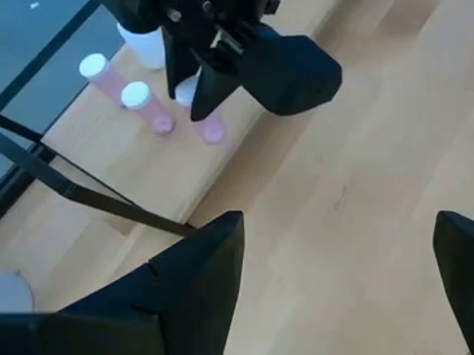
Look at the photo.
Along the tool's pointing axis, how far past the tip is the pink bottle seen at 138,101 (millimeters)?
276 millimeters
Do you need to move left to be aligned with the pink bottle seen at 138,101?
yes
